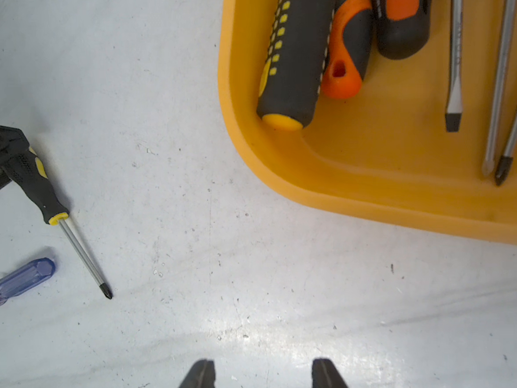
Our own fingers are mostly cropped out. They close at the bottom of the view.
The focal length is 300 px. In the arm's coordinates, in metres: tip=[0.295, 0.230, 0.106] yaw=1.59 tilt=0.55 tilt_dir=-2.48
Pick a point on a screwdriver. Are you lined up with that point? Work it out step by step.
Screwdriver: pixel (293, 72)
Spot straight below the gripper: (317, 291)
Gap right in the picture ≈ -0.002 m
Gap up in the picture ≈ 0.104 m
Picture right, in the arm's axes = (cos(yaw), sin(yaw)) = (cos(1.59), sin(1.59)) = (-0.019, 1.000)
Picture up, in the arm's axes = (-sin(yaw), cos(yaw)) = (-1.000, -0.019)
Move = gap right · picture right + gap up · picture up = -0.002 · (-0.019, 1.000) + 0.104 · (-1.000, -0.019) = (-0.104, -0.004) m
Target = tip + move = (0.295, 0.230) + (-0.104, -0.004) = (0.191, 0.226) m
Distance to move = √((-0.104)² + (-0.004)²) = 0.104 m
Lined up (within 0.02 m)? 0.104 ≥ 0.02, so no
